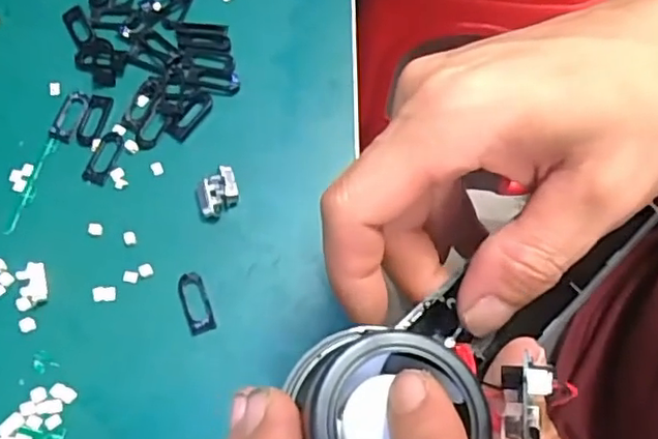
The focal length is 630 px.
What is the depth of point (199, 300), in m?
0.290
